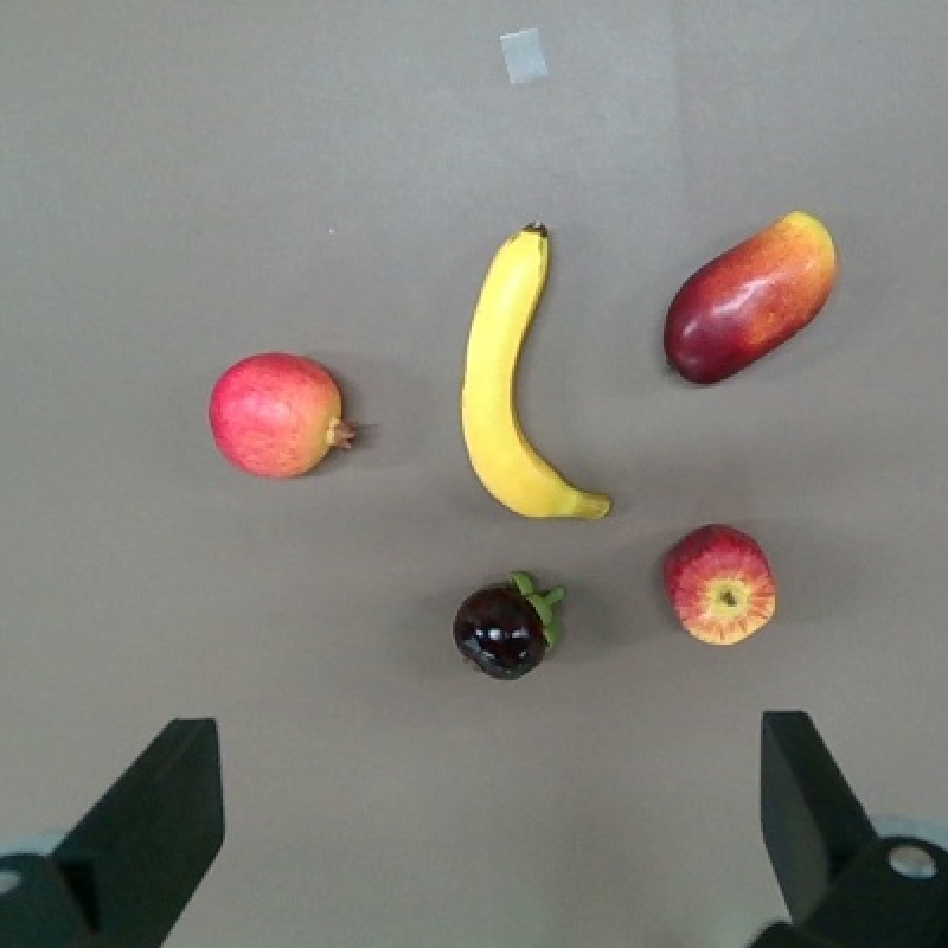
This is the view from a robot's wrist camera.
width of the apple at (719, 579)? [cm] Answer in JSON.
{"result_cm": 6.1}

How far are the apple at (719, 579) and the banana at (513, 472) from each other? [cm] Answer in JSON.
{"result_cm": 14.0}

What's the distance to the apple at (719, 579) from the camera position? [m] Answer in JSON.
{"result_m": 0.539}

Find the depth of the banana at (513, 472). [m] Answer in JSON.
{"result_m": 0.572}

